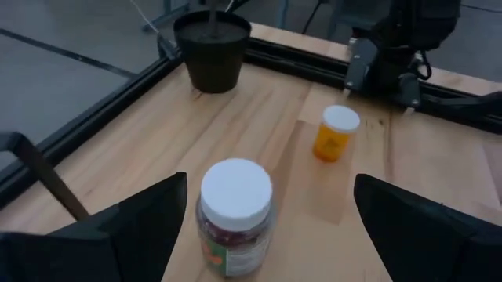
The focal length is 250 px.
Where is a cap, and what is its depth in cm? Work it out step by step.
Pixel: (236, 189)
Edge pixels: (236, 158), (236, 231)
Apparent size = 231 − 158 = 73 px
Actual size ≈ 5.3 cm
Distance = focal length × actual size / apparent size = 250 × 5.3 / 73 = 18.2 cm
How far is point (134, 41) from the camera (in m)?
2.251
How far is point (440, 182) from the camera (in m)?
0.336
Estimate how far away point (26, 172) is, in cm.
28.3
